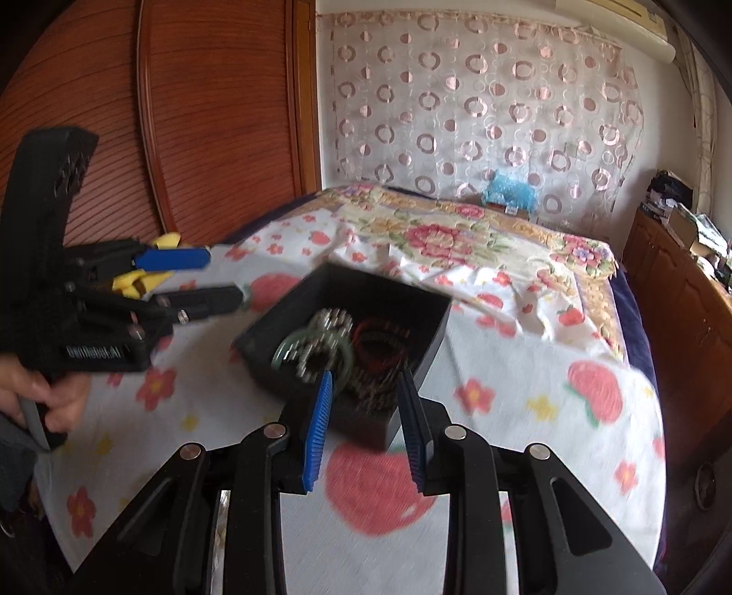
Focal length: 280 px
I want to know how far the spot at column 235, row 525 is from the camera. roughly 1.6 inches
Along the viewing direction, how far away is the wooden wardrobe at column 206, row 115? roughly 27.2 inches
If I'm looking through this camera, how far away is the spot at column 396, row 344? roughly 9.8 inches
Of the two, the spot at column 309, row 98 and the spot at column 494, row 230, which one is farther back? the spot at column 309, row 98
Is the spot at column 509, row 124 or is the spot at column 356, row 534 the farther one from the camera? the spot at column 509, row 124
